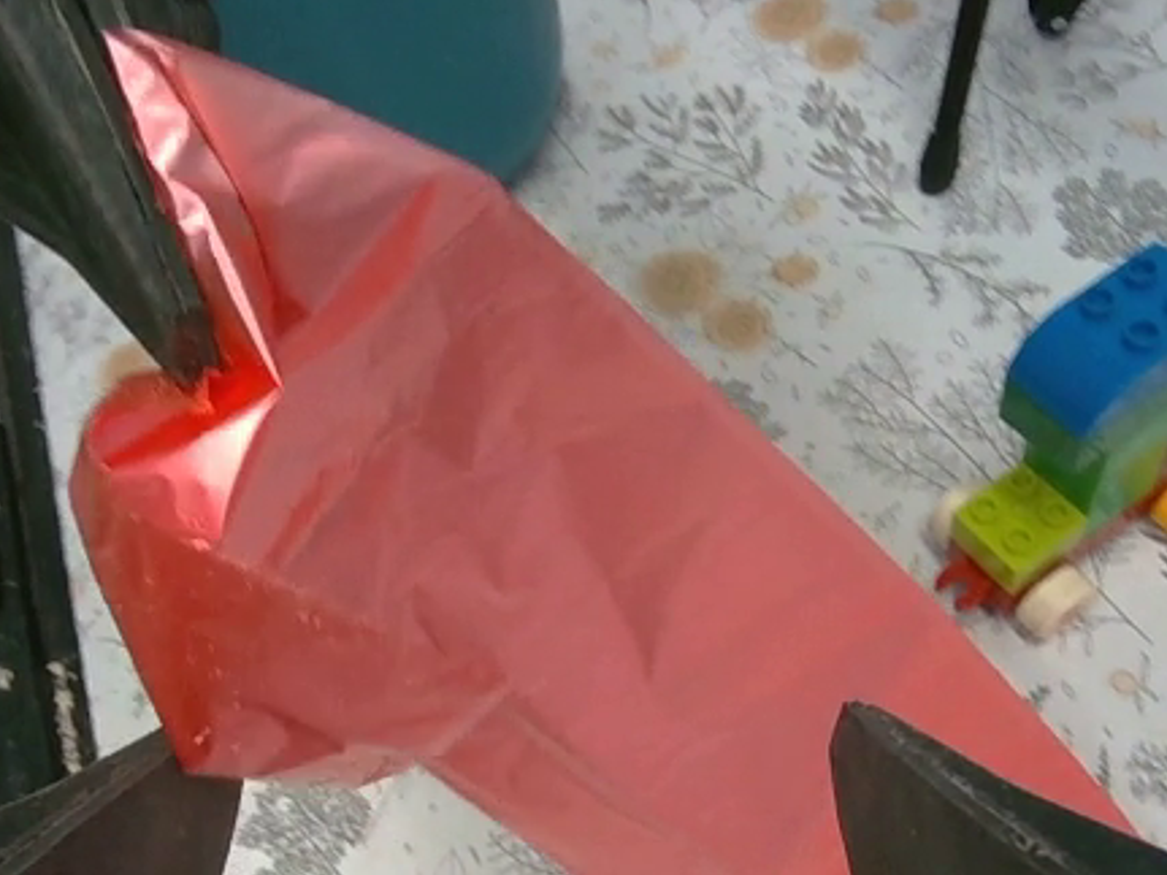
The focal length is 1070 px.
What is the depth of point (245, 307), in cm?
11.9
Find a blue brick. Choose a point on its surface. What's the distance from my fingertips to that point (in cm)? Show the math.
Where the fingertips would meet: pixel (535, 731), depth ≈ 14.9 cm
Blue brick: pixel (1125, 339), depth ≈ 29.7 cm
Ahead = object depth − fingertip depth = 29.7 − 14.9 = 14.8 cm
Right of the fingertips ≈ 16.4 cm
Down from the fingertips ≈ -9.1 cm
Distance = √(ahead² + right² + down²) = √(14.8² + 16.4² + (-9.1)²) = 23.9 cm
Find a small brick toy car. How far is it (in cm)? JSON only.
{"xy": [1119, 394], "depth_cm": 29.6}
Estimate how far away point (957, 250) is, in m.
0.476
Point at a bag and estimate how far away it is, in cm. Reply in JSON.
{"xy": [361, 562], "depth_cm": 12.6}
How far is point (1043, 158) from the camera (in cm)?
48.4
